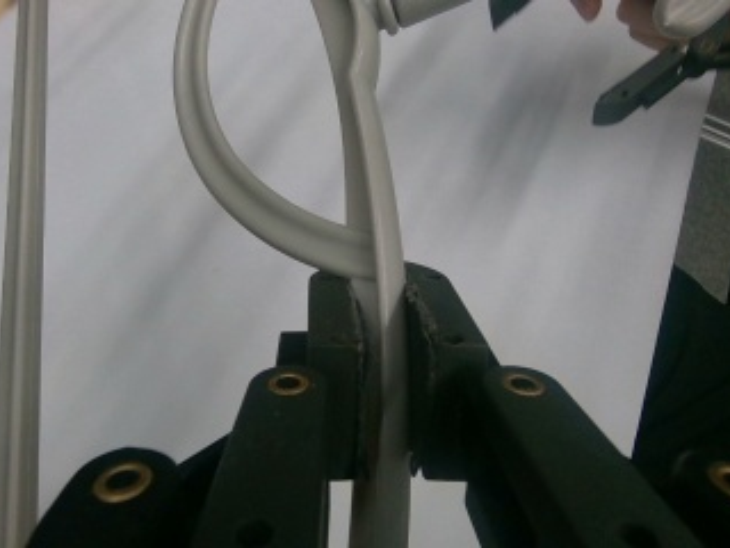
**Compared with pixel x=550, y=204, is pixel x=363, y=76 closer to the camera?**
yes

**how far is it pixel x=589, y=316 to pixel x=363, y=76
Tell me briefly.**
About 257 mm apart.

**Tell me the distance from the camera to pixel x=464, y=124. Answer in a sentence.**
Its depth is about 364 mm.

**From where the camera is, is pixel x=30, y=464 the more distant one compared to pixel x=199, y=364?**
no

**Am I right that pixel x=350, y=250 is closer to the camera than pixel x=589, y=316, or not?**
yes

